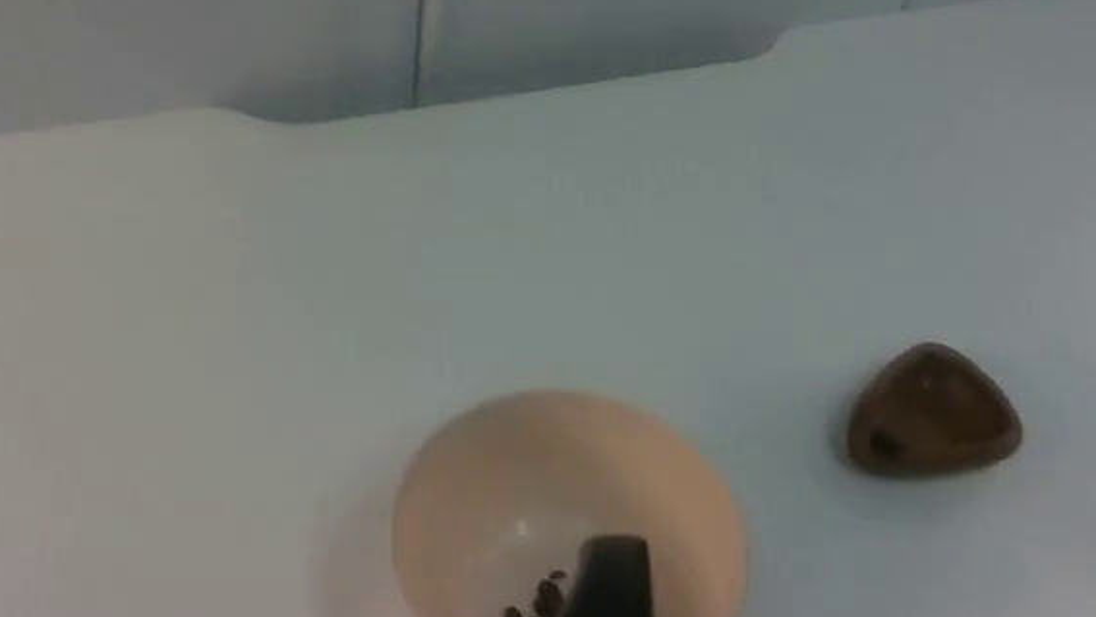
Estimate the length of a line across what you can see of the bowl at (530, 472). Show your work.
Physical size ≈ 14.3 cm
Edge pixels: (393, 539), (745, 534)
Size in the image = sqrt((745 - 393)^2 + (539 - 534)^2) = 352 px
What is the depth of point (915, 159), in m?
0.798
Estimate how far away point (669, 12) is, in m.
0.829
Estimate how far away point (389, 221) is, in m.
0.682
